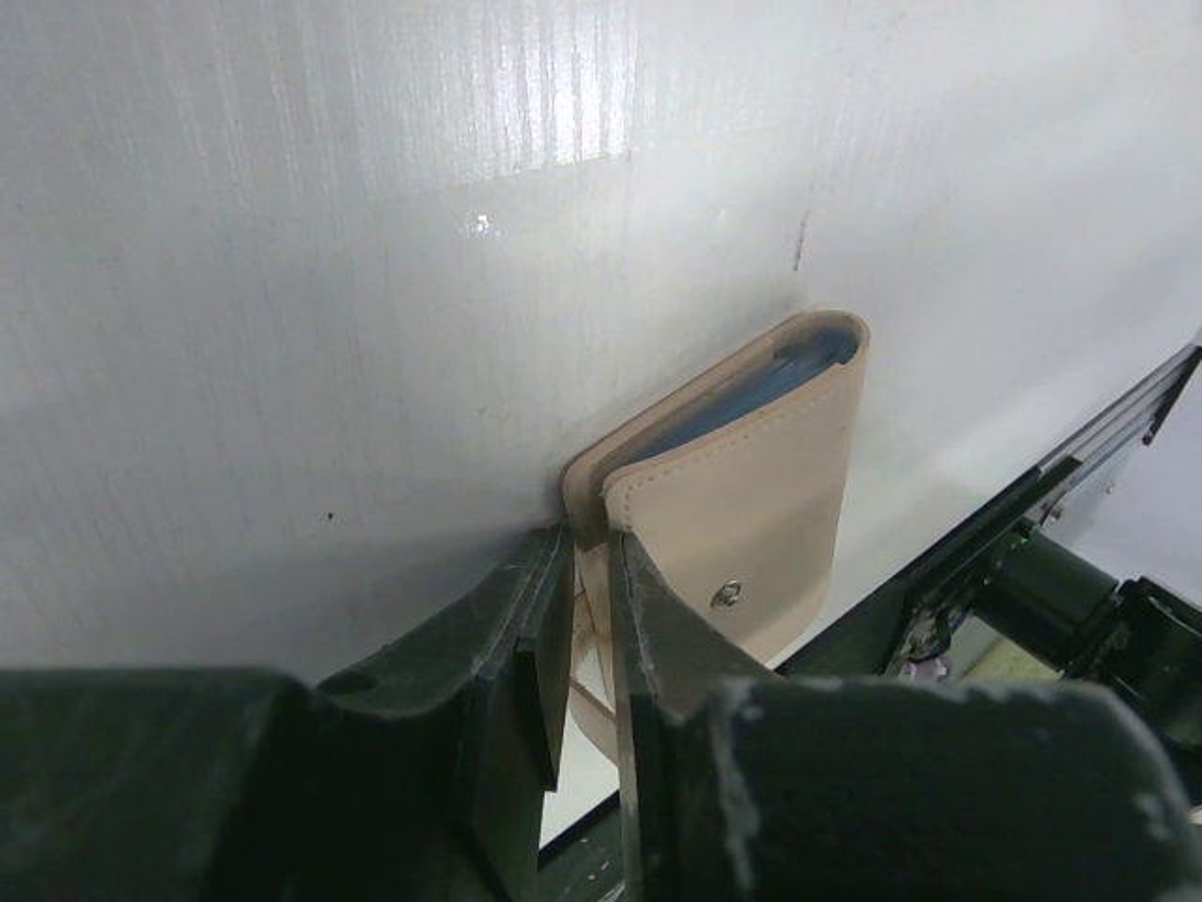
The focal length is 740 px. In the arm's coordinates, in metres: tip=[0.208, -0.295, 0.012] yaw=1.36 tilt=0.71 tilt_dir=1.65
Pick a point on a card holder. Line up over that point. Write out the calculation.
Card holder: pixel (727, 474)
Spot straight below the gripper: (586, 538)
Offset right in the image ≈ 0.028 m
Offset up in the image ≈ 0.009 m
Image right, in the arm's axes = (cos(yaw), sin(yaw)) = (cos(1.36), sin(1.36)) = (0.209, 0.978)
Image up, in the arm's axes = (-sin(yaw), cos(yaw)) = (-0.978, 0.209)
Move = offset right · image right + offset up · image up = 0.028 · (0.209, 0.978) + 0.009 · (-0.978, 0.209) = (-0.003, 0.029) m
Goal = tip + move = (0.208, -0.295) + (-0.003, 0.029) = (0.205, -0.266) m
Length of the move = √((-0.003)² + 0.029²) = 0.029 m
Lined up to begin with (within 0.02 m)? 0.029 ≥ 0.02, so no
